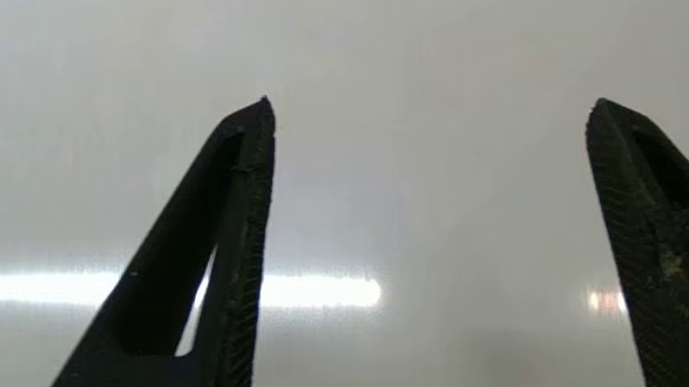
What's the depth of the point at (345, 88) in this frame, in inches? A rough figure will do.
9 in
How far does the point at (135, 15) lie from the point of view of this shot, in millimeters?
231 mm
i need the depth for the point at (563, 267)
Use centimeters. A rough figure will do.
21 cm
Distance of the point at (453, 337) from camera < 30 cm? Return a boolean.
true
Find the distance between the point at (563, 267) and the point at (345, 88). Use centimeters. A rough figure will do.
8 cm
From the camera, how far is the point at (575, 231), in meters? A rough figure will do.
0.21 m
